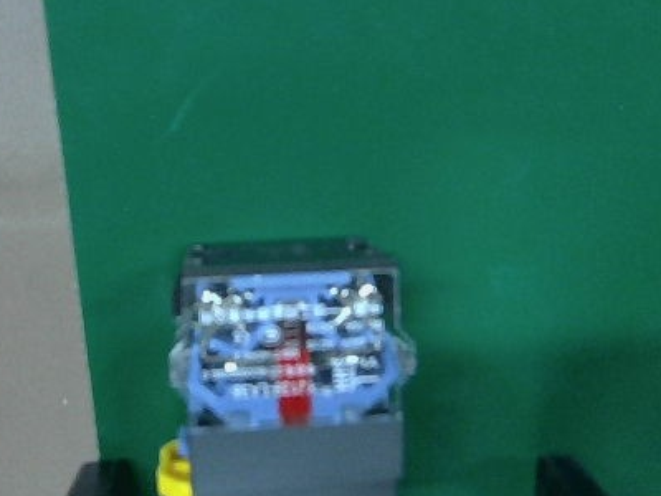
Query: how far away is pixel x=202, y=238 from the camera in this shot
Result: It's about 13.8 cm away.
Query: Report the depth value at pixel x=63, y=432.
Result: It's about 22.0 cm away.
Query: What's the z-distance of pixel x=483, y=52 from the camera?
Result: Pixel x=483, y=52 sits about 13.5 cm away.
Query: I want to know how far pixel x=17, y=460 is from the camera.
Result: 22.1 cm from the camera.
Query: I want to know how far pixel x=546, y=298 is from the camera.
Result: That's 14.6 cm.
